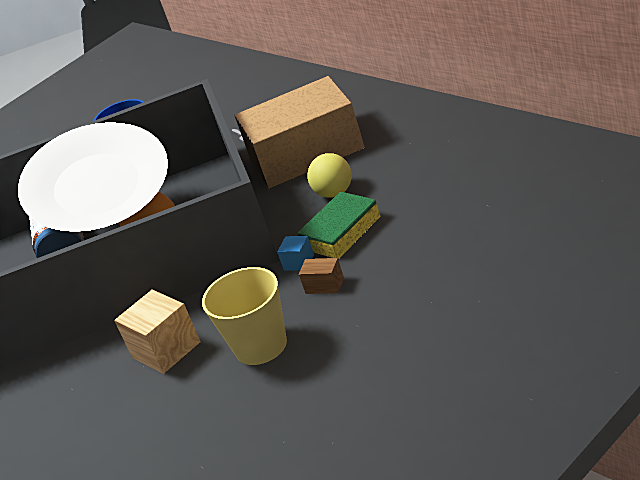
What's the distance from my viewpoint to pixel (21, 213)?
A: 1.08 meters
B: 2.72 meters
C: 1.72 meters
C
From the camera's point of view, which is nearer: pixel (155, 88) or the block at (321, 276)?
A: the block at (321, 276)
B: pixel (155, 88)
A
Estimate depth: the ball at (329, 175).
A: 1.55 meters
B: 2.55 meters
A
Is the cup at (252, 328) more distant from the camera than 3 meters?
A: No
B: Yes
A
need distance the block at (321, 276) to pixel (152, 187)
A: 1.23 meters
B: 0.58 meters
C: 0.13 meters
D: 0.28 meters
D
